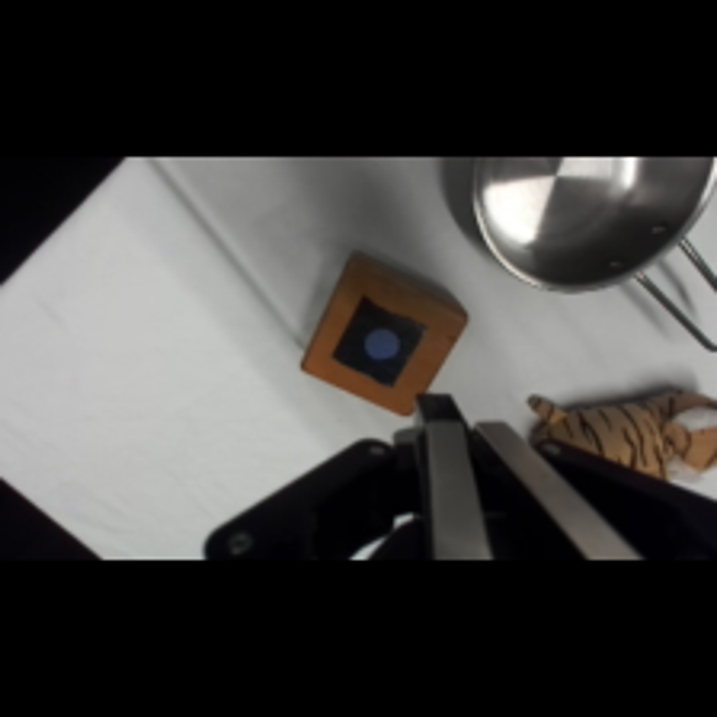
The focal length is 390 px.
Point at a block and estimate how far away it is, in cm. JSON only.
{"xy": [385, 334], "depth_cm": 26.2}
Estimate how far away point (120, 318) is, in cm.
30.5
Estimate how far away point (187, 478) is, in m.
0.358
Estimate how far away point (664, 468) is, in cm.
27.1
